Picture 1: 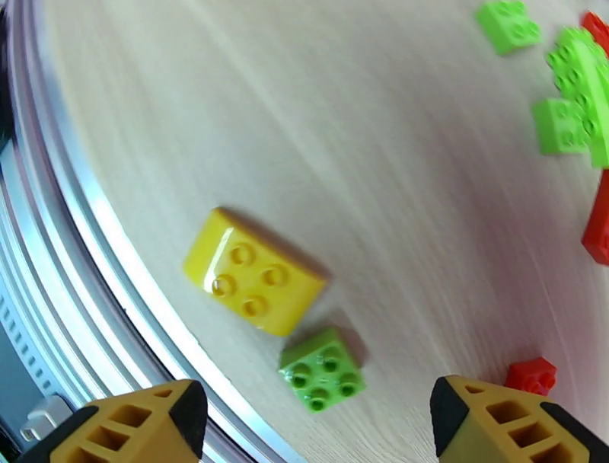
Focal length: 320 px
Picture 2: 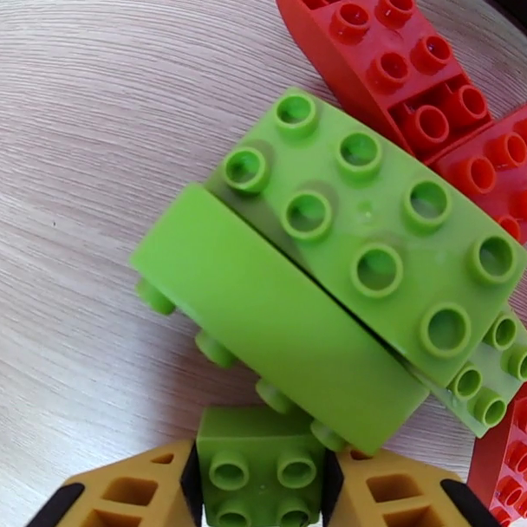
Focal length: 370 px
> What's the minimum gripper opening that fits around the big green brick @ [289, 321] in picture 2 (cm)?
roughly 1.9 cm
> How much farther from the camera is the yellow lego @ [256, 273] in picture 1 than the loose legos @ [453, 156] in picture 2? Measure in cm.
5.8 cm
